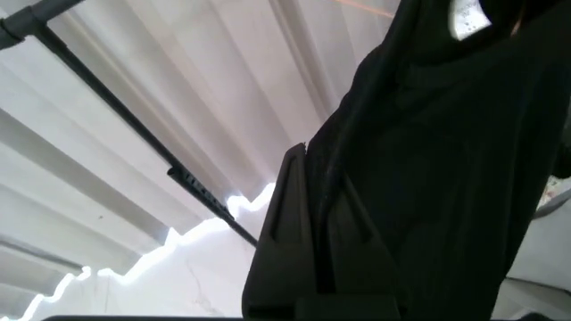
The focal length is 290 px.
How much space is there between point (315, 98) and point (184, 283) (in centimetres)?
98.8

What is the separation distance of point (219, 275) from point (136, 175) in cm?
54.5

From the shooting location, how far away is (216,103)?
43.13 inches

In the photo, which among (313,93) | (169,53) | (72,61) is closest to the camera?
(72,61)

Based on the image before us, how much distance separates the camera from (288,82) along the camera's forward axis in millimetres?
1134

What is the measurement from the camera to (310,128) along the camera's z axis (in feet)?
4.28

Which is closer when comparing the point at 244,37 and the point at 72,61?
the point at 72,61

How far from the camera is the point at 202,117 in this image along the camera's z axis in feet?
3.66

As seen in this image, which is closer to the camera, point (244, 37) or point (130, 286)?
point (244, 37)

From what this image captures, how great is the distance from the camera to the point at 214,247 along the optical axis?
1.34 m

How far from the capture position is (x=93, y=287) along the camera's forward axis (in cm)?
142.1

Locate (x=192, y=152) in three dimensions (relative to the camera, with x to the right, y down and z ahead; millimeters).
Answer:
(-372, -34, 1212)

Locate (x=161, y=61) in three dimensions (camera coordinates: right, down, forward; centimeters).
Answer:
(-38.7, -31.8, 93.2)

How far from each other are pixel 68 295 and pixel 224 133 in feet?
3.81

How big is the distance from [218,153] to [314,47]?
22.84 inches

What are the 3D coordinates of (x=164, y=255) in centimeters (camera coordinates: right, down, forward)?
(-56.2, 45.2, 139.4)

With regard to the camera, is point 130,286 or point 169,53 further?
point 130,286

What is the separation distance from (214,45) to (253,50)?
134 mm

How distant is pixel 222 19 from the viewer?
0.90 meters

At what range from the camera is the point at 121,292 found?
1.36 metres

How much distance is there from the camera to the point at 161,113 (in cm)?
105.6

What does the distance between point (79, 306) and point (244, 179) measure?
0.99 metres

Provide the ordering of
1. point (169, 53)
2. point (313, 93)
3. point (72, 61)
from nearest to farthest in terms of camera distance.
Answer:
point (72, 61) → point (169, 53) → point (313, 93)
